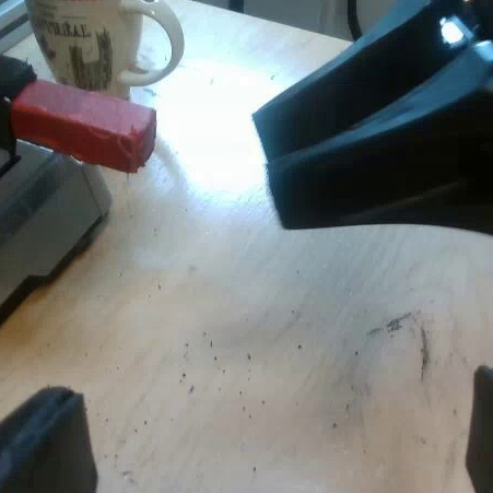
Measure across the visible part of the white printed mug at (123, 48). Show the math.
Physical size ≈ 9.3 cm
Endpoints: (40, 48), (183, 48)
Size in pixels = 183 - 40 = 143 px
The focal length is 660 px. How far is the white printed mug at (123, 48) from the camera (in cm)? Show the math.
Distance = focal length × physical size / size in pixels = 660 × 9.3 / 143 = 42.9 cm
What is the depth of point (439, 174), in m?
0.193
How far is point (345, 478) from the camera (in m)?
0.301
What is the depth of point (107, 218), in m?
0.416
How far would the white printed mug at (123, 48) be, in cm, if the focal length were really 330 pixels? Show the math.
Distance = focal length × physical size / size in pixels = 330 × 9.3 / 143 = 21.5 cm
